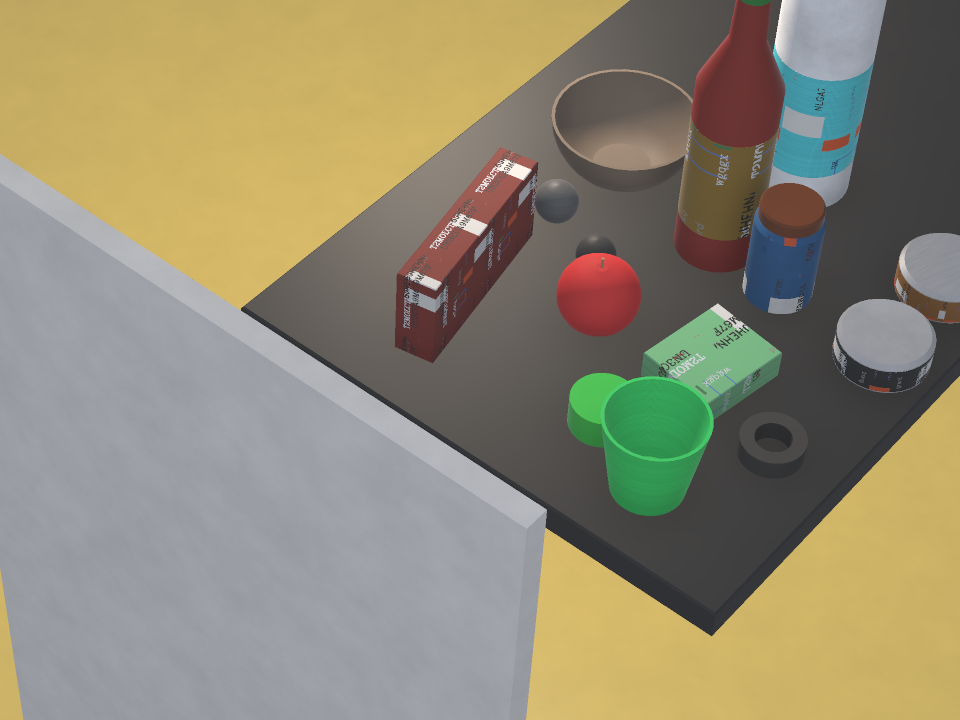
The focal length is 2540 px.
> What's the camera depth reading for the box @ (715, 359)? Round it.
Roughly 2.1 m from the viewpoint.
> does the cup @ (653, 432) sit closer to the lens than point (77, 18) does
Yes or no?
yes
> What is the Euclidean distance between point (518, 164) and the bowl @ (622, 128)? Round it.
I get 0.2 m.
> camera to the bowl @ (622, 128) distance pls
Round it.
I'd say 2.4 m.
> Looking at this photo, what's the depth of point (716, 210)? Round it.
2.2 m, roughly.
> Estimate the distance between the camera and point (773, 222). Round it.
I'd estimate 2.1 m.
> How distant is the box @ (715, 359) from the cup @ (653, 432)? Round it.
0.1 m or so.
> Are the camera and point (518, 164) more than 1 m apart? Yes or no?
yes
